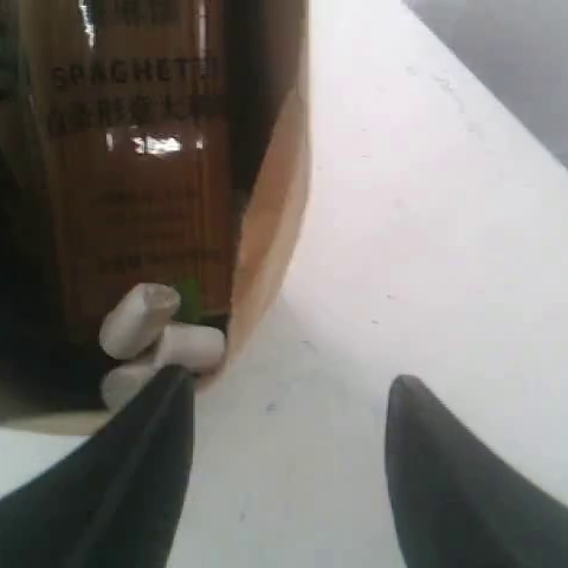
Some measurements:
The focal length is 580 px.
How wide is the soft white marshmallow located at [134, 326] from the gripper's point of view? Tell me briefly. Roughly 23 mm.
How big is the soft white marshmallow located at [134, 326] along its longest side? Tell me briefly. 39 mm or so.
What's the depth of the soft white marshmallow located at [134, 326] in this frame? Tell me briefly. 249 mm from the camera.
